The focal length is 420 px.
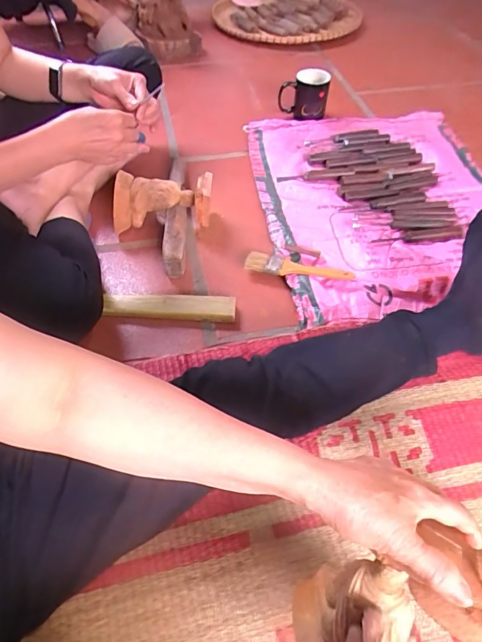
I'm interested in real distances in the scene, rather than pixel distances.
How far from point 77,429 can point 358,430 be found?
1.224 feet

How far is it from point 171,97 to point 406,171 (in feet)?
2.09

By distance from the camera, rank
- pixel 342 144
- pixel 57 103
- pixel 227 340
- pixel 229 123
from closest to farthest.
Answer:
pixel 227 340
pixel 57 103
pixel 342 144
pixel 229 123

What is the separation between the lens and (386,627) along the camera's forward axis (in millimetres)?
340

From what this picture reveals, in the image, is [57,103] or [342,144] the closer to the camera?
[57,103]

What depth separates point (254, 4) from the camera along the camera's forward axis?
4.175ft

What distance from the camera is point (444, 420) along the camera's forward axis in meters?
0.56

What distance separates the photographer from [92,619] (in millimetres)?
435

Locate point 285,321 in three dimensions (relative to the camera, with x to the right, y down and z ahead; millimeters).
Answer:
(70, 1, 664)

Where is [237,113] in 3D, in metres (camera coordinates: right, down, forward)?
(-0.010, -0.509, 1.039)

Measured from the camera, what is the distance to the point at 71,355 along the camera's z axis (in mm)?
317

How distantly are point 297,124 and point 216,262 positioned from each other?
1.464ft

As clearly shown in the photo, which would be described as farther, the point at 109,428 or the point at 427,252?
the point at 427,252

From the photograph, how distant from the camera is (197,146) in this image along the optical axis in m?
1.10

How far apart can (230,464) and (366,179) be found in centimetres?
72.4

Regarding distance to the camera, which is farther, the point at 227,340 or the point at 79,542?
the point at 227,340

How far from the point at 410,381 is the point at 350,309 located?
0.14 meters

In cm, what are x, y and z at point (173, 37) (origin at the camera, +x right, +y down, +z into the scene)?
(-17.3, -72.9, 108.7)

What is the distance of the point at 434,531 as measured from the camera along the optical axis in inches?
13.26

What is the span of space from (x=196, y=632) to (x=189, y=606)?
2.4 cm

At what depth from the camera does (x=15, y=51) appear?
699mm

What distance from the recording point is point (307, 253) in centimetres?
73.3

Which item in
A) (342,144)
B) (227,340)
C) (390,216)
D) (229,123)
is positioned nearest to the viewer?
(227,340)
